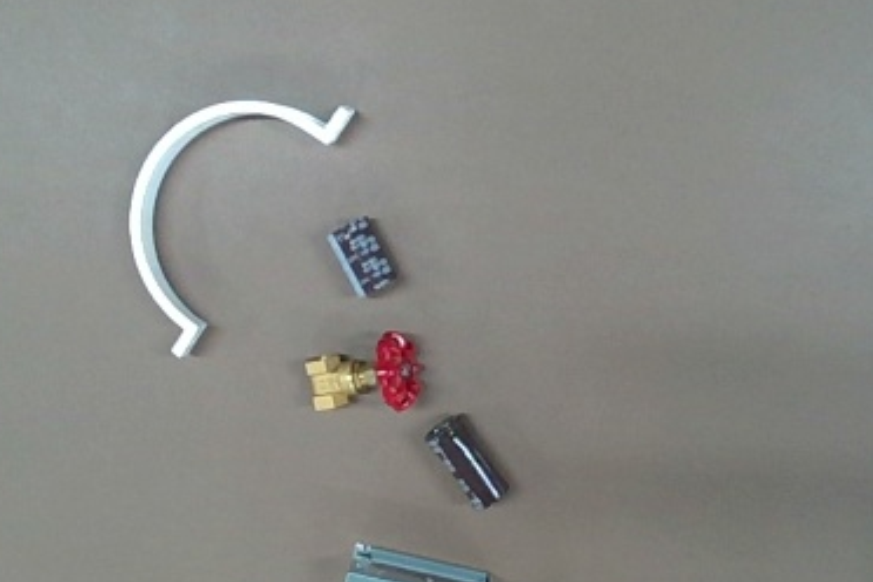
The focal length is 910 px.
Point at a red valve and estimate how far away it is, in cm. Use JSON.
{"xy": [397, 360], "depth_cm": 58.0}
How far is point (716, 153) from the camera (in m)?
0.59
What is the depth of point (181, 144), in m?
0.60
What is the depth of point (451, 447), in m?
0.60
